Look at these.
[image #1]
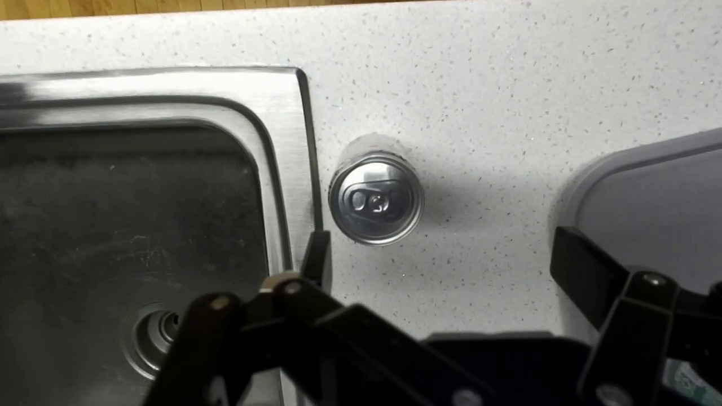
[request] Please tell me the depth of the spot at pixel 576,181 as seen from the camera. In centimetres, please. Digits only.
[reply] 32.9
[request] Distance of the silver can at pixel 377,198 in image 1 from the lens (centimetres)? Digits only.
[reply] 23.4
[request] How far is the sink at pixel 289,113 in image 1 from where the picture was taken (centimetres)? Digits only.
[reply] 32.2
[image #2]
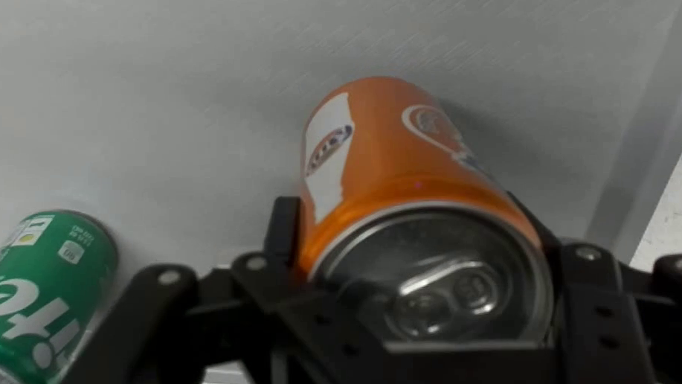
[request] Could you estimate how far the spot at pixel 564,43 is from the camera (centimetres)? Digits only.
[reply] 25.7
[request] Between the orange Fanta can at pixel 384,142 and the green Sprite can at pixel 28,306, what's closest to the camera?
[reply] orange Fanta can
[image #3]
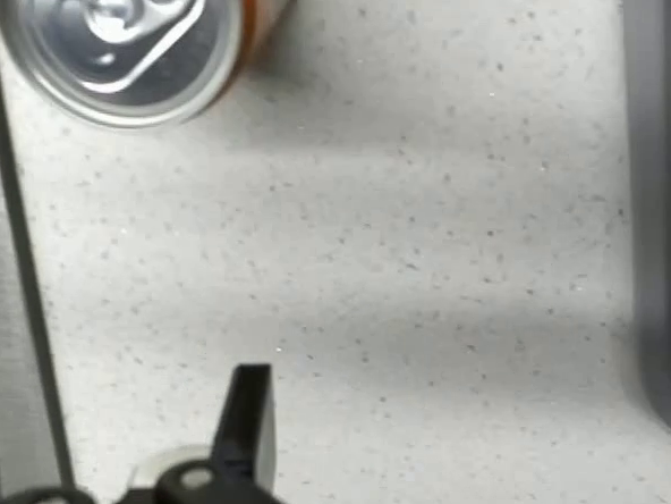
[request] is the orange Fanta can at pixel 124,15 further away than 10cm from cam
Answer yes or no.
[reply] Yes
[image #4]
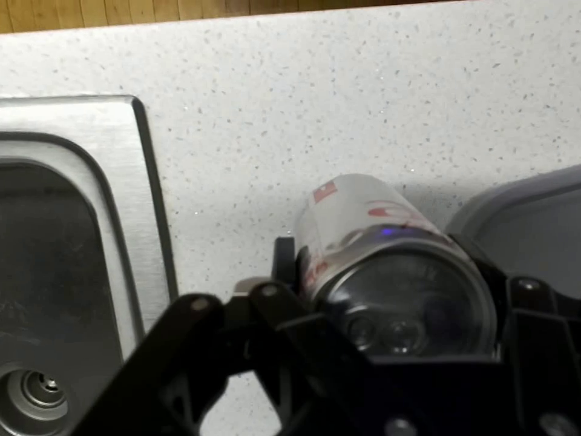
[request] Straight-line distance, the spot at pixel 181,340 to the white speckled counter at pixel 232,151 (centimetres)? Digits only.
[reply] 21.0
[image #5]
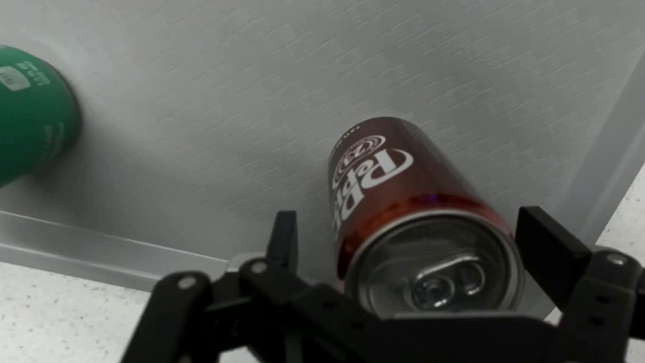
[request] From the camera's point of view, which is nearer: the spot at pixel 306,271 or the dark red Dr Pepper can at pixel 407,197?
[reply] dark red Dr Pepper can at pixel 407,197
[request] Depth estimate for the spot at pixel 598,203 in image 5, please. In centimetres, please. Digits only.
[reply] 21.3
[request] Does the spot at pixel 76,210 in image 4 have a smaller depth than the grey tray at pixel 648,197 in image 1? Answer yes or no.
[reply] No
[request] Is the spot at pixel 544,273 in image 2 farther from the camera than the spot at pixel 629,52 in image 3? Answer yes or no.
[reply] No
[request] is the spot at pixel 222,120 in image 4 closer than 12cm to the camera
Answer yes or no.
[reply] No
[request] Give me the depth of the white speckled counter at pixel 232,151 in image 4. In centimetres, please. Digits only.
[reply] 29.8
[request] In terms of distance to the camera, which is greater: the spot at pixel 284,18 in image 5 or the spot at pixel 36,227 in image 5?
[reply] spot at pixel 36,227 in image 5
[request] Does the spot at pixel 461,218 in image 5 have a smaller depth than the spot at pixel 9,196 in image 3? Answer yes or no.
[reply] Yes
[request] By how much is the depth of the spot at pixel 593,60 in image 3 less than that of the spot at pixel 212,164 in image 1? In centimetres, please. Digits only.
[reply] 18.7
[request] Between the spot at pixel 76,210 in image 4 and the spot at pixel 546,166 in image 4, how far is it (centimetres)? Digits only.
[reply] 41.2
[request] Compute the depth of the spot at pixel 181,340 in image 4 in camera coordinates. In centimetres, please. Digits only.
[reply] 10.2
